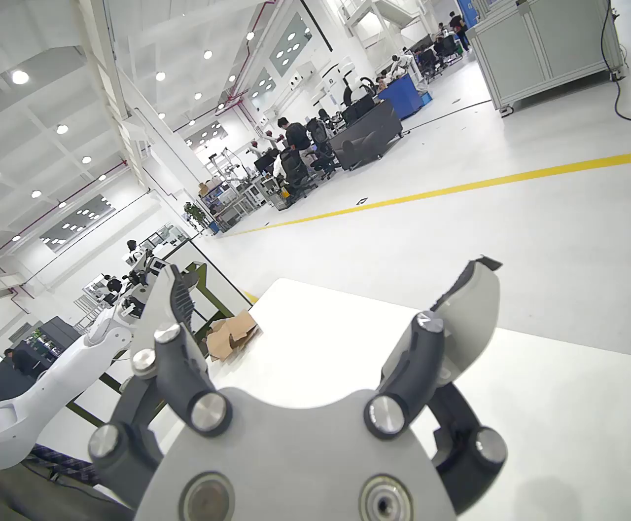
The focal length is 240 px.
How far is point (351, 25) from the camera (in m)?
4.321
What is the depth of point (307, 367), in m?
0.443
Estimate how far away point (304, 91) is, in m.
5.286
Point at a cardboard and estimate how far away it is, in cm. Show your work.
Location: (230, 333)
Edge pixels: (208, 348), (253, 319)
Span in the image = √((253 − 208)² + (348 − 319)²) = 54 px
Physical span ≈ 14.7 cm
Depth = focal length × physical span / span in the image = 240 × 14.7 / 54 = 65.3 cm
